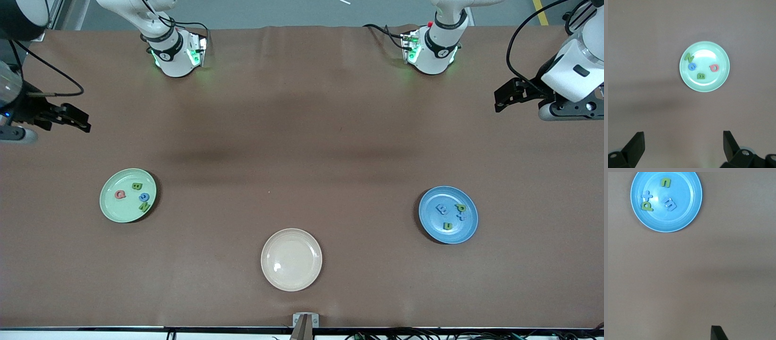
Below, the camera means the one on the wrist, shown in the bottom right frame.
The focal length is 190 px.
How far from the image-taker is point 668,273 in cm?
60.5

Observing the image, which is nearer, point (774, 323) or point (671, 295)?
point (671, 295)

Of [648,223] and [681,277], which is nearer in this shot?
[648,223]

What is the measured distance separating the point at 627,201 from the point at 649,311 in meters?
0.355

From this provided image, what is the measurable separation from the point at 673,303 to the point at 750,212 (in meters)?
0.363

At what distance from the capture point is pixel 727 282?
24.63 inches

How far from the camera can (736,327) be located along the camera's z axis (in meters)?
0.658

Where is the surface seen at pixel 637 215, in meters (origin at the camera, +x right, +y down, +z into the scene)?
(-0.156, -0.114, 0.538)

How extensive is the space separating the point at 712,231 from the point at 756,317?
1.045 ft

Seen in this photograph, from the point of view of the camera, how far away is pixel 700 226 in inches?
23.03

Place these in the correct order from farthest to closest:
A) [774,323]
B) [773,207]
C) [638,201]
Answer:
1. [774,323]
2. [773,207]
3. [638,201]

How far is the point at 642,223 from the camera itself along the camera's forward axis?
0.569m

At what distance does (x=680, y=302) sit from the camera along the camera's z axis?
0.626 meters

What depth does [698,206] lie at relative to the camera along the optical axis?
55.5 cm

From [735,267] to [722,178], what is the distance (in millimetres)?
263

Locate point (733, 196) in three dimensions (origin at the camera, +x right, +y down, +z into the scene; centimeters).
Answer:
(11.6, -16.8, 57.8)

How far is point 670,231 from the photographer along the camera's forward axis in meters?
0.556

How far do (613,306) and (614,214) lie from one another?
297mm

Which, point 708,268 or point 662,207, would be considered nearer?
point 662,207

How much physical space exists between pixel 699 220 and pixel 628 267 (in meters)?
0.262

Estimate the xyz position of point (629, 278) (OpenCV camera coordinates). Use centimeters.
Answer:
(-20.0, 7.1, 59.7)

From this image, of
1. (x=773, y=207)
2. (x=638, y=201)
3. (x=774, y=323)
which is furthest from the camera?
(x=774, y=323)

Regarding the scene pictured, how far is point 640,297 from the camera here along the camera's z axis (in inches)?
24.09
